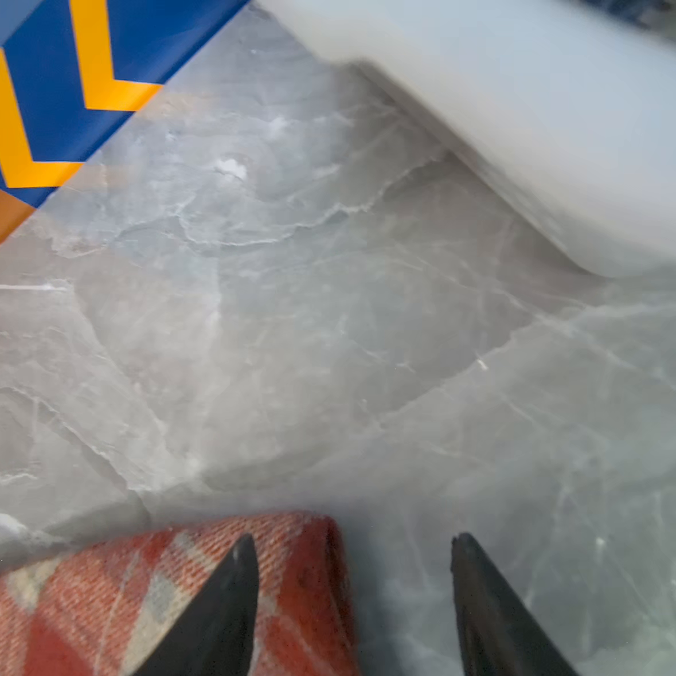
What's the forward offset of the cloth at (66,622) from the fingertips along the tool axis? 2.6 cm
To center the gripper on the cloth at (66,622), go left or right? left
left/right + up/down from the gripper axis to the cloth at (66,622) left: 11.1 cm, then down: 7.5 cm
